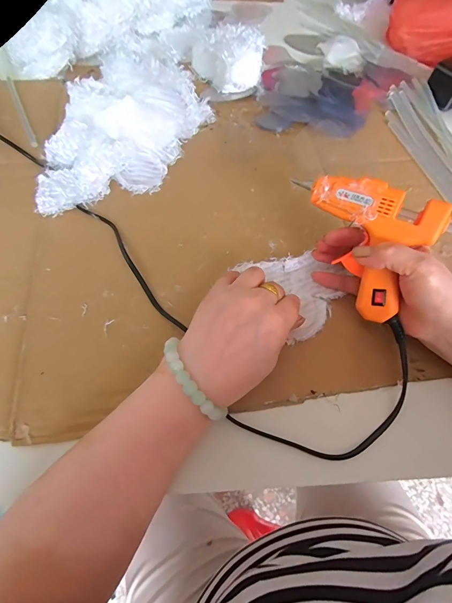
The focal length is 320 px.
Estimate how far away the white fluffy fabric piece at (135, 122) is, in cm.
39.1
